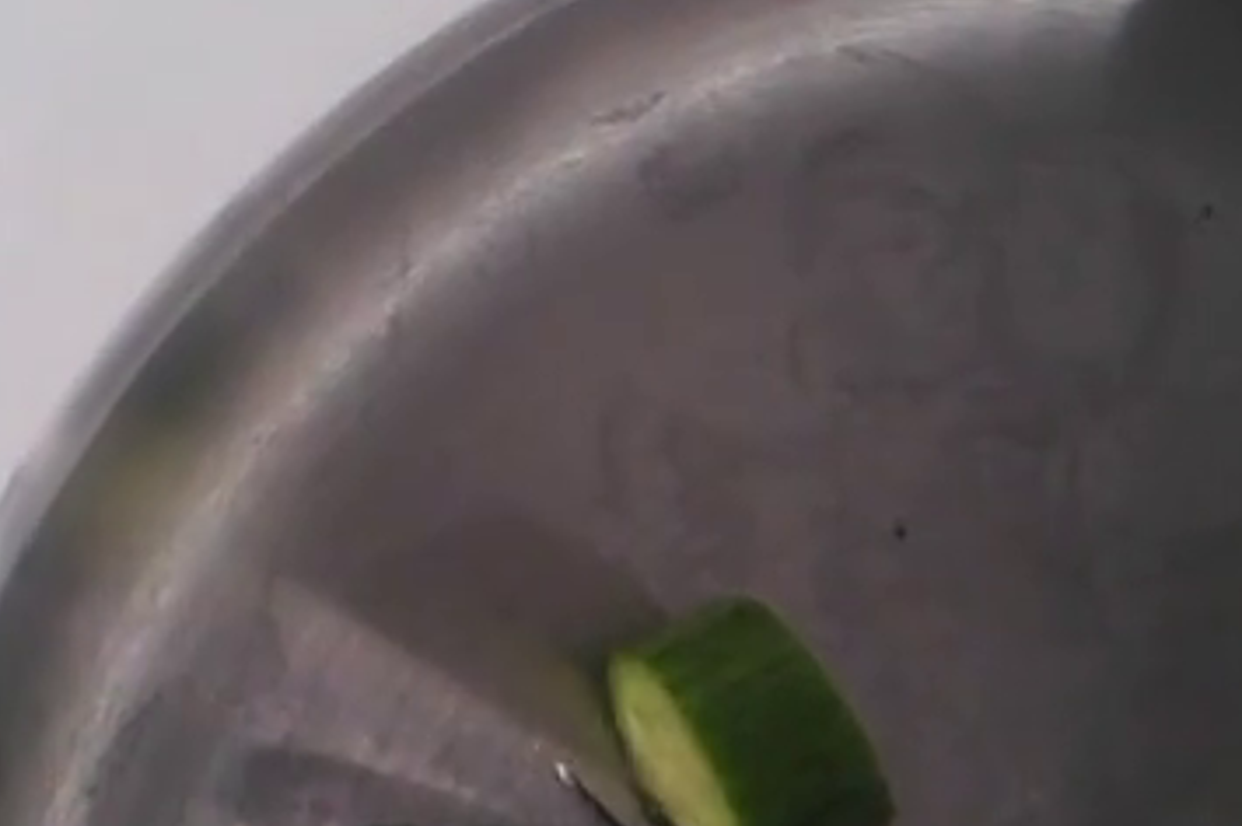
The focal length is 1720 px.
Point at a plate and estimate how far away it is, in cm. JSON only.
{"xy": [998, 260], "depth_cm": 19.5}
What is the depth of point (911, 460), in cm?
19.0
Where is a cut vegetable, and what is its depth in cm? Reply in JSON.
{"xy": [750, 750], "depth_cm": 15.9}
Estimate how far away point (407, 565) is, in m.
0.18
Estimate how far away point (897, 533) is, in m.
0.19
